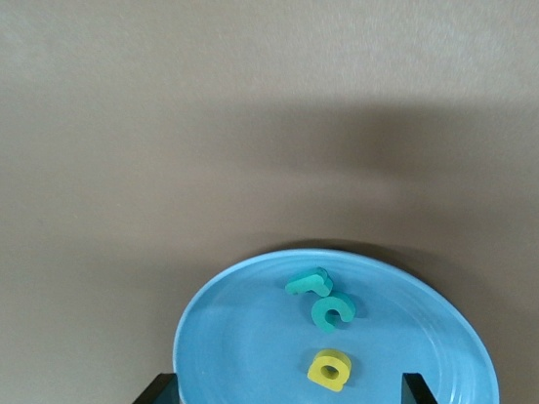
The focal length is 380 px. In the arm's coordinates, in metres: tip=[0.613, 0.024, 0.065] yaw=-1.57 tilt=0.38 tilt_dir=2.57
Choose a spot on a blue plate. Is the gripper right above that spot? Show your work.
Blue plate: at (254, 390)
Where the gripper would land: (319, 305)
Error right in the picture ≈ -0.047 m
Error up in the picture ≈ -0.077 m
Picture right, in the arm's axes = (cos(yaw), sin(yaw)) = (cos(-1.57), sin(-1.57)) = (0.001, -1.000)
Picture up, in the arm's axes = (-sin(yaw), cos(yaw)) = (1.000, 0.001)
Move = error right × picture right + error up × picture up = -0.047 × (0.001, -1.000) + (-0.077) × (1.000, 0.001) = (-0.077, 0.047) m
Goal = tip + move = (0.613, 0.024) + (-0.077, 0.047) = (0.536, 0.071) m
Distance to move = √((-0.077)² + 0.047²) = 0.090 m
Lined up (within 0.02 m)? 0.090 ≥ 0.02, so no
